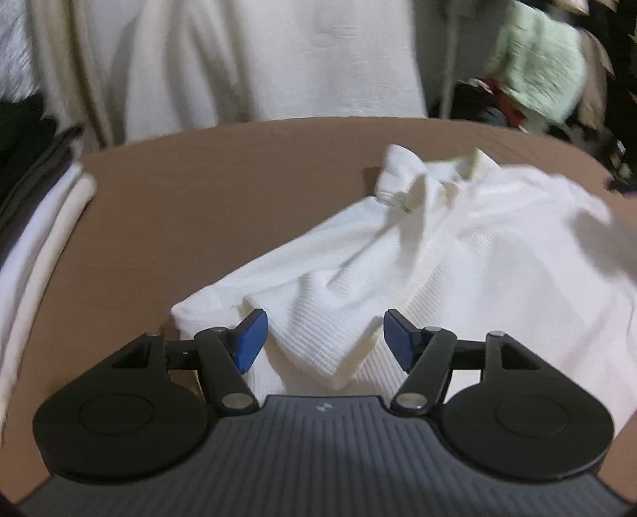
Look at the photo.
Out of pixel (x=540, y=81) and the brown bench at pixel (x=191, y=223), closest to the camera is the brown bench at pixel (x=191, y=223).
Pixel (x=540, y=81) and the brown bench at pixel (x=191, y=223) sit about 42.5 inches from each other.
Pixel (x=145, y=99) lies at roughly 26.2 inches from the camera.
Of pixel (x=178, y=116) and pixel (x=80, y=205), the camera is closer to pixel (x=80, y=205).
